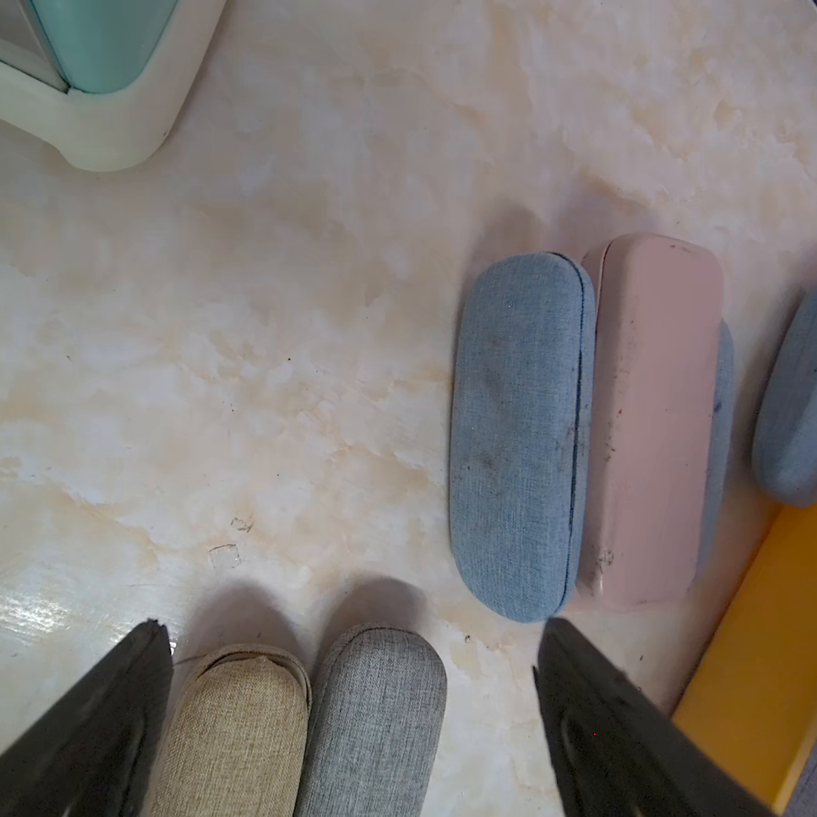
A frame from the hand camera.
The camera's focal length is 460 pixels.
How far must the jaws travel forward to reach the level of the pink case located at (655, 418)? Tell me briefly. About 0.115 meters, forward only.
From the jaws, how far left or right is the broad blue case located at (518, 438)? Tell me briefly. Around 0.075 meters right.
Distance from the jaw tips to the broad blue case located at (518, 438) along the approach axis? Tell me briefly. Approximately 0.105 meters.
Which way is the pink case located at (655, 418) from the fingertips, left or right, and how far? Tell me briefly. It's 0.138 meters right.
